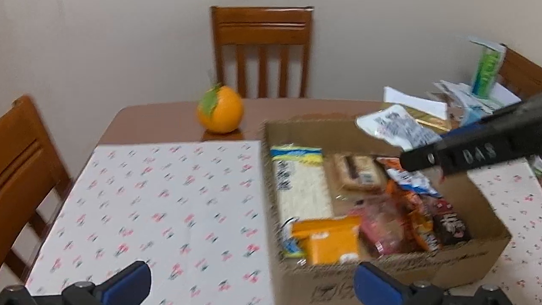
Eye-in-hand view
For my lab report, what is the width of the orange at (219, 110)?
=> 76mm
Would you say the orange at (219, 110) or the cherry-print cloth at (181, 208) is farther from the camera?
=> The orange
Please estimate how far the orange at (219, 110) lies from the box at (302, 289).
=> 343mm
